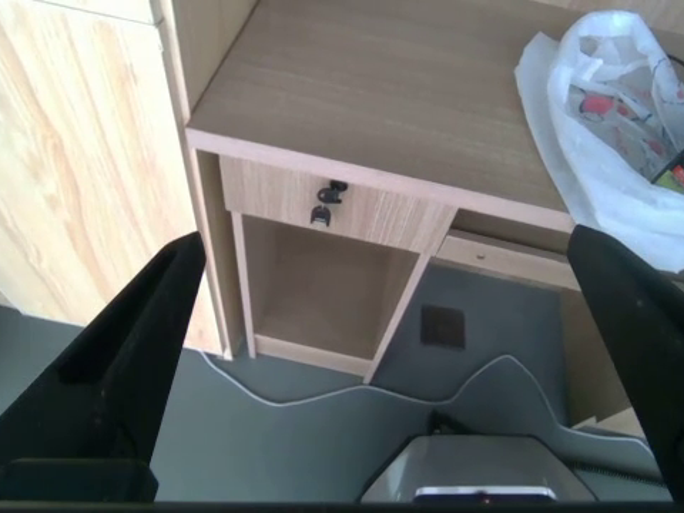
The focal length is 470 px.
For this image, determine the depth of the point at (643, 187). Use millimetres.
Somewhere near 437 millimetres.

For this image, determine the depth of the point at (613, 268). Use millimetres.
Somewhere near 108 millimetres.

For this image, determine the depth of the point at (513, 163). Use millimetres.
Somewhere near 538 millimetres.

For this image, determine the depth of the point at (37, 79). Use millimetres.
Somewhere near 488 millimetres.

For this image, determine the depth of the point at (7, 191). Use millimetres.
Somewhere near 662 millimetres.

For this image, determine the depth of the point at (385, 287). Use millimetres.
Somewhere near 1053 millimetres.

